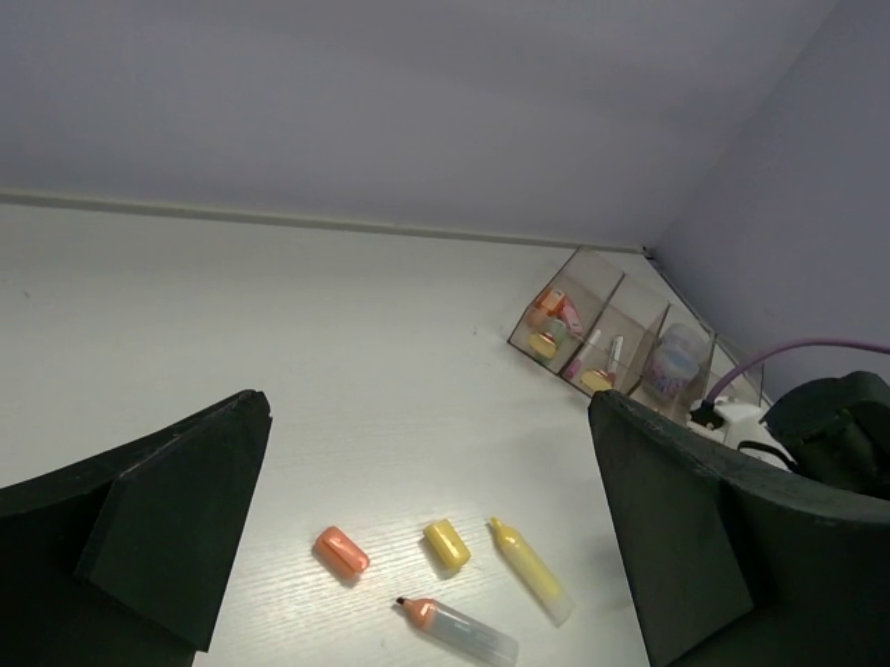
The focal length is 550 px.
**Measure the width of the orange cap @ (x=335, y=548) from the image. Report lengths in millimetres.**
25 millimeters

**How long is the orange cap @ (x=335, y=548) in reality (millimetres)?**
42 millimeters

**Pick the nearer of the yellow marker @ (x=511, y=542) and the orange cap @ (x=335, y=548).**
the orange cap

